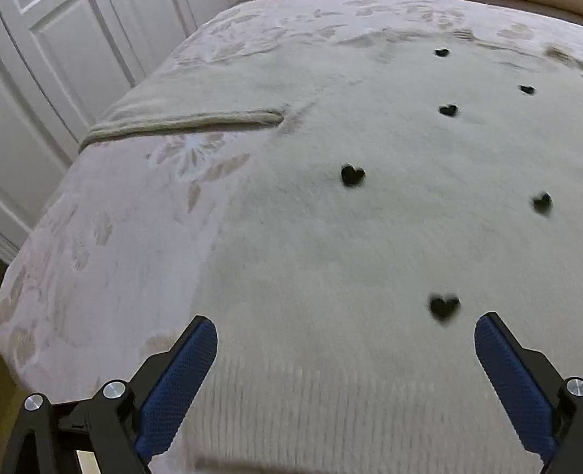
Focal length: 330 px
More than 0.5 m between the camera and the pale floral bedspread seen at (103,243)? No
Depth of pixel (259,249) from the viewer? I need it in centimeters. 25.9 cm
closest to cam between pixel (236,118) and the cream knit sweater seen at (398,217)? The cream knit sweater seen at (398,217)
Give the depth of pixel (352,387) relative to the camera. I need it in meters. 0.188 m
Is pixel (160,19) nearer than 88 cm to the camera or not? No
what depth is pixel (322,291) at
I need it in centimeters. 22.6 cm
